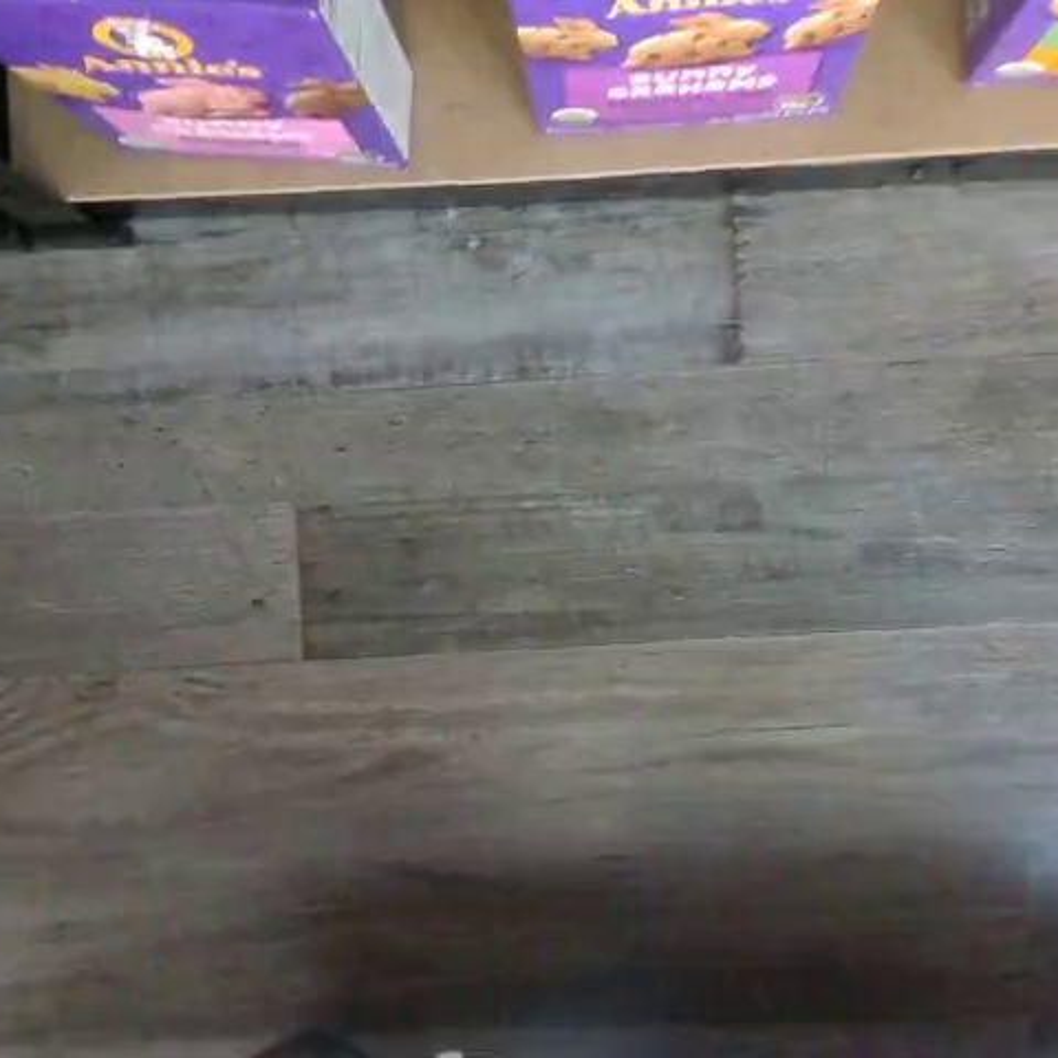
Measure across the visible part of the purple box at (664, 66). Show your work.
Physical size ≈ 13.7 cm
Endpoints: (527, 66), (851, 66)
Apparent size = 851 - 527 = 324 px
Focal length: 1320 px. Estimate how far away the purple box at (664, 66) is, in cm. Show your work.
Depth = focal length * physical size / apparent size = 1320 * 13.7 / 324 = 55.8 cm
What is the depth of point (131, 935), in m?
0.711
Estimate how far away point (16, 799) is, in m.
0.717
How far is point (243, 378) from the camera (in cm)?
71.3
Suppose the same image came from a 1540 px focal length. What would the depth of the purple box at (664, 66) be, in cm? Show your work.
Depth = focal length * physical size / apparent size = 1540 * 13.7 / 324 = 65.1 cm
